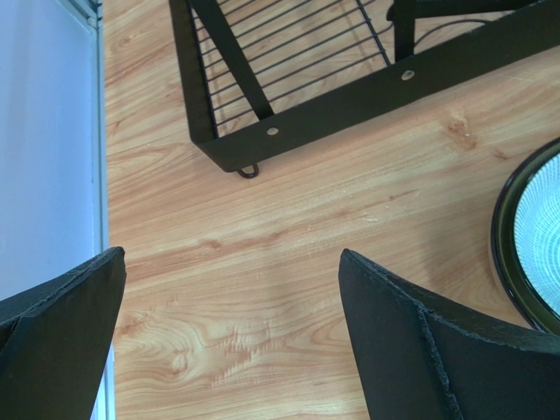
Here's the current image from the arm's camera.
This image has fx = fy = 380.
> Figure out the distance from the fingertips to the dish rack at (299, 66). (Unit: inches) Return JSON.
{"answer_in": 10.5}
